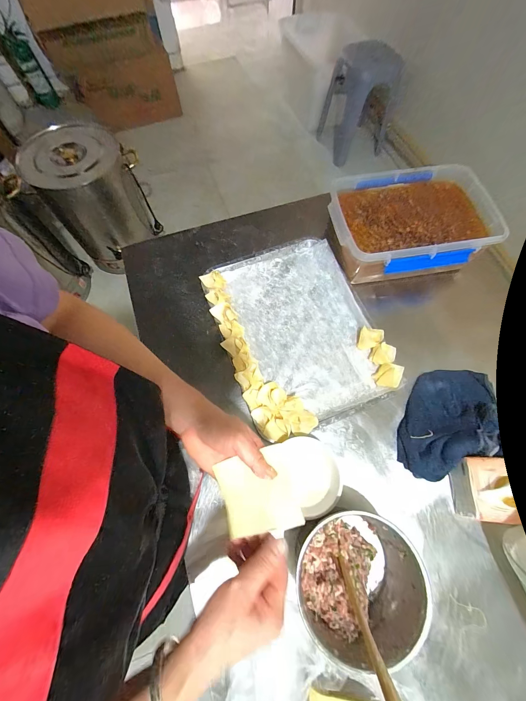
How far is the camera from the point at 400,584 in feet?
1.201

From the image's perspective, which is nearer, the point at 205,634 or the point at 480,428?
the point at 205,634

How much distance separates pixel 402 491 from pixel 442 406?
15.7cm

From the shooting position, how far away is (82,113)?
4.826ft

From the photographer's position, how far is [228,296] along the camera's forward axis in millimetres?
577

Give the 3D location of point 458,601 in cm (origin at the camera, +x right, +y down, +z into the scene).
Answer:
(27.8, 35.8, 39.4)

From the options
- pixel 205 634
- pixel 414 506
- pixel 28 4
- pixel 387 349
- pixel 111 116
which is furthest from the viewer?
pixel 111 116

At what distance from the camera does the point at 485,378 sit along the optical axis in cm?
48.7

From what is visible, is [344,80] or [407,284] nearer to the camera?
[407,284]

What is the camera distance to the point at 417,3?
0.810m

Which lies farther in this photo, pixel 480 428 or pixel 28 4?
pixel 28 4

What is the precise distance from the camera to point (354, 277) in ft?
1.860

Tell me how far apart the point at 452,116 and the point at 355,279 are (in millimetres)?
1228

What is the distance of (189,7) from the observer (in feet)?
4.801

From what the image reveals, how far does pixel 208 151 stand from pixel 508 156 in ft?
4.754

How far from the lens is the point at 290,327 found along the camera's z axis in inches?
22.16

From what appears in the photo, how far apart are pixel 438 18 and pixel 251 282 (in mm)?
1057

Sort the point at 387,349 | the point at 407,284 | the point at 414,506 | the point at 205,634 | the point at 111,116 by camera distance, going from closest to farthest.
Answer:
the point at 205,634 → the point at 414,506 → the point at 387,349 → the point at 407,284 → the point at 111,116

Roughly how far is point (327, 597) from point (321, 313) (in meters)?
0.453

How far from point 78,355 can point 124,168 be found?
1220 millimetres

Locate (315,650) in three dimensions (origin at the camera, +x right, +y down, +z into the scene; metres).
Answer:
(0.068, 0.394, 0.360)

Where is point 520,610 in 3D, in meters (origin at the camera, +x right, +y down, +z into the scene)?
(0.354, 0.358, 0.380)

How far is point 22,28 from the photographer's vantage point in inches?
45.04
